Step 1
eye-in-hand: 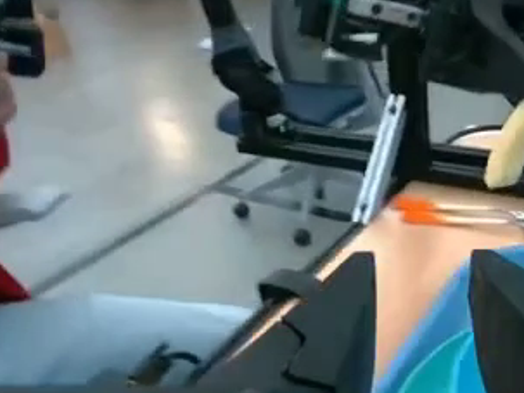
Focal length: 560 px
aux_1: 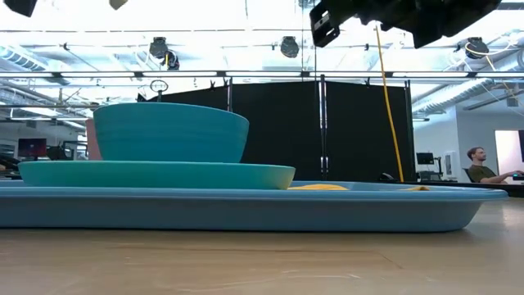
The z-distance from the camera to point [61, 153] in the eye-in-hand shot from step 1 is 3.5 m.
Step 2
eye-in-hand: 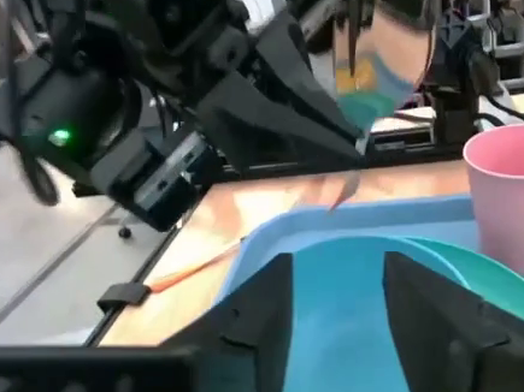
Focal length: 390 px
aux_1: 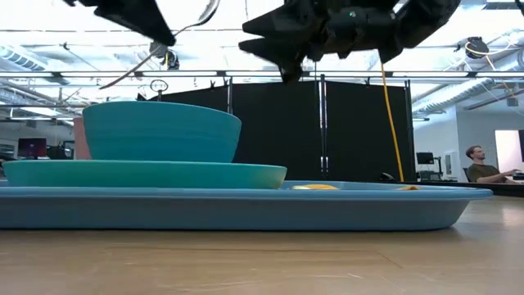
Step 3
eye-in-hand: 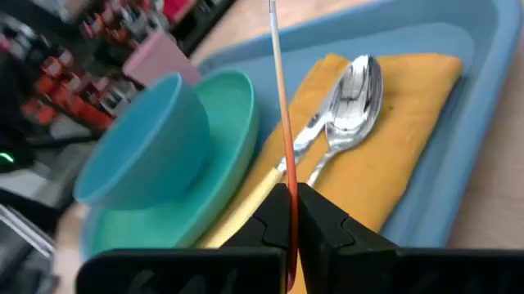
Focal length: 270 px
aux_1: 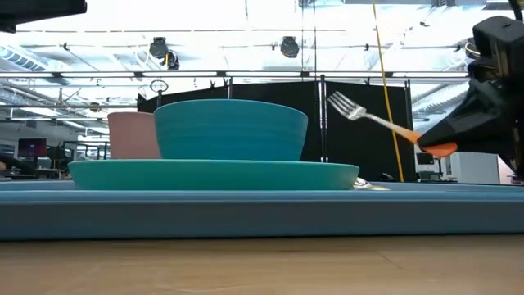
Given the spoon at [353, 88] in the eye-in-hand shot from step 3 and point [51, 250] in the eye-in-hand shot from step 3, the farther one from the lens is point [51, 250] in the eye-in-hand shot from step 3.
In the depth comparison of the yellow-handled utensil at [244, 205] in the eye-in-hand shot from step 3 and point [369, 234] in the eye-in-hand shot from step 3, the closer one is point [369, 234] in the eye-in-hand shot from step 3.
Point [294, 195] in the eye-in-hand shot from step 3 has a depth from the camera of 0.1 m.
